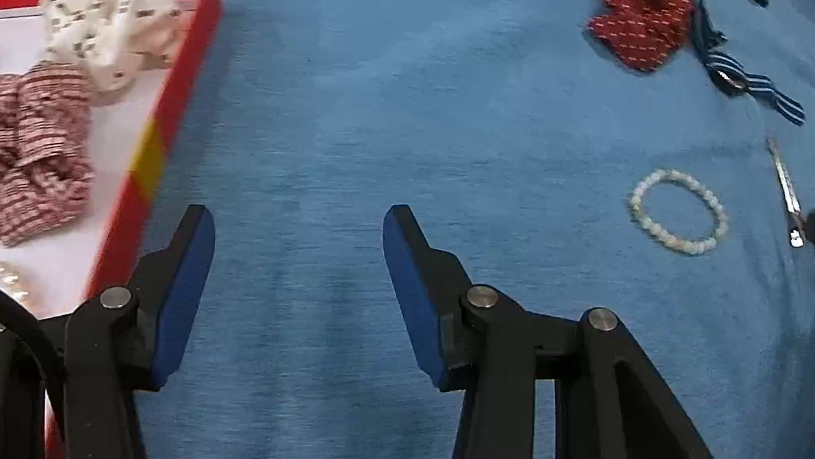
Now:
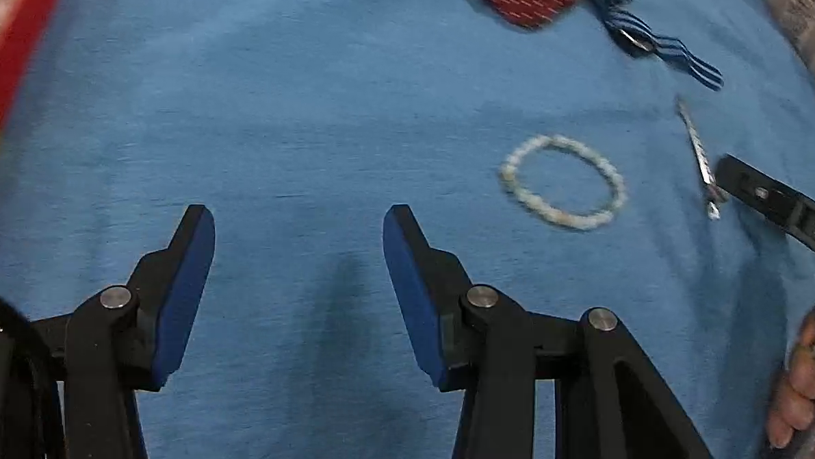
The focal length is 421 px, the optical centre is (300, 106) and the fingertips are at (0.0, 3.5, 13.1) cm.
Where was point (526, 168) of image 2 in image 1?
[648, 200]
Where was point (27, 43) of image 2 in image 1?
[191, 71]
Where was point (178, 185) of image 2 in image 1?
[361, 213]
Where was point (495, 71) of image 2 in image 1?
[620, 112]
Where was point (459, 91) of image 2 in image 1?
[591, 130]
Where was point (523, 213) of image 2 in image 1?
[647, 239]
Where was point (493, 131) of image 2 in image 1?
[621, 166]
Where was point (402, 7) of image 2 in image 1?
[539, 52]
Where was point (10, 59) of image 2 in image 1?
[180, 86]
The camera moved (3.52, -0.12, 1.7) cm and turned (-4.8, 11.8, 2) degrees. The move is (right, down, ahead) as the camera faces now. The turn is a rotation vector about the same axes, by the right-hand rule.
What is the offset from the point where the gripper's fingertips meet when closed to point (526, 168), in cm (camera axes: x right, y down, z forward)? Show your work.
Same point in image 1: (648, 200)
Lens distortion: too large to triangulate
Depth ≈ 16.1 cm
Right of the camera ≈ 9.7 cm
Down from the camera ≈ 2.7 cm
Offset = (right, down, depth) - fingertips = (9.7, 2.7, 16.1) - (0.0, 3.5, 13.1) = (9.7, -0.8, 3.0) cm
Between the fingers? no
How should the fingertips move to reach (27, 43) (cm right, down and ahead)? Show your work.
Same point in image 1: (191, 71)
Lens distortion: too large to triangulate
Depth ≈ 16.6 cm
Right of the camera ≈ -12.9 cm
Down from the camera ≈ -3.0 cm
Offset = (right, down, depth) - fingertips = (-12.9, -3.0, 16.6) - (0.0, 3.5, 13.1) = (-12.9, -6.5, 3.5) cm
Between the fingers? no
